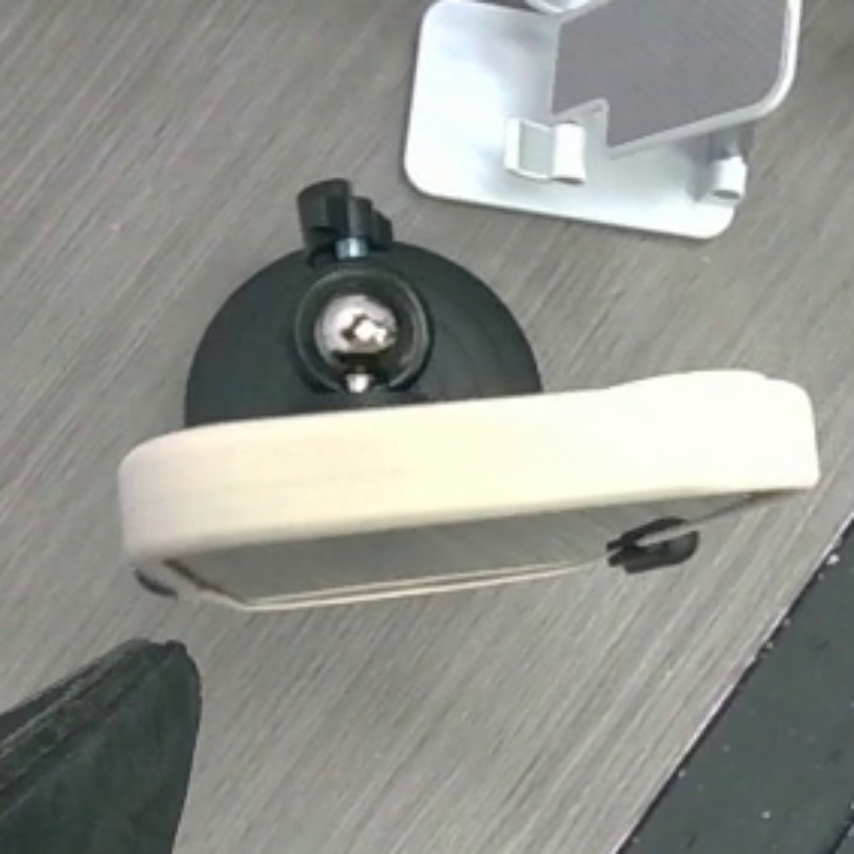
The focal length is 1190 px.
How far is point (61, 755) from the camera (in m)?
0.11
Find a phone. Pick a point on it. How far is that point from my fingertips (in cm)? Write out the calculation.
Where the fingertips would meet: pixel (537, 658), depth ≈ 14.9 cm
Phone: pixel (472, 463), depth ≈ 11.6 cm
Ahead = object depth - fingertip depth = 11.6 - 14.9 = -3.3 cm
Right of the fingertips ≈ -0.6 cm
Down from the fingertips ≈ -2.3 cm
Straight-line distance = √(ahead² + right² + down²) = √((-3.3)² + (-0.6)² + (-2.3)²) = 4.1 cm
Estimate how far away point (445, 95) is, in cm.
38.3
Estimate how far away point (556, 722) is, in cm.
39.0
